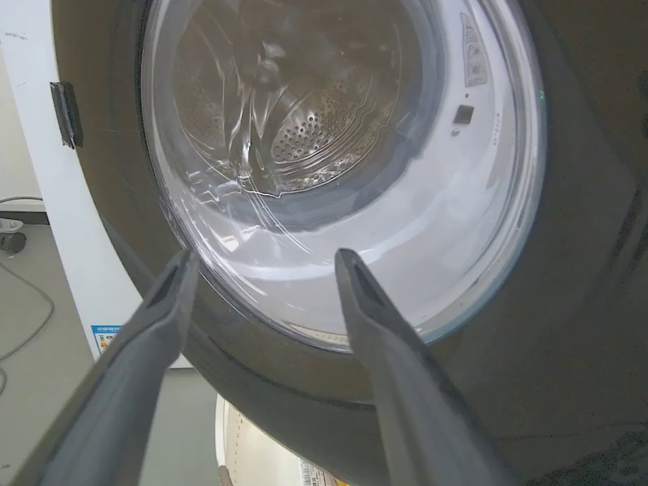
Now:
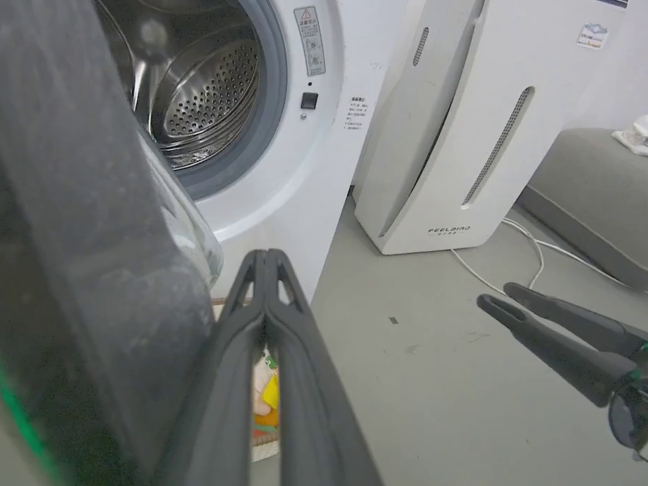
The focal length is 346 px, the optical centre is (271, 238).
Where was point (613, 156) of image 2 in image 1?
out of view
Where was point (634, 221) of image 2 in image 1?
out of view
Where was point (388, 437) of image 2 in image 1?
out of view
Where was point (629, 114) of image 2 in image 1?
out of view
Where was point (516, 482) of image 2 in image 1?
out of view
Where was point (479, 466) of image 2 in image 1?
out of view
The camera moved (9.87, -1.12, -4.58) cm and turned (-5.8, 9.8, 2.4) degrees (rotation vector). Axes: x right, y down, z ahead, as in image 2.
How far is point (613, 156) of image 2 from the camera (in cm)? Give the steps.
Match in image 1: out of view, so can't triangulate
Depth by eye ≈ 102.1 cm
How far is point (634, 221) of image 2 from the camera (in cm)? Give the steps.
Match in image 1: out of view, so can't triangulate
Depth by eye ≈ 96.6 cm
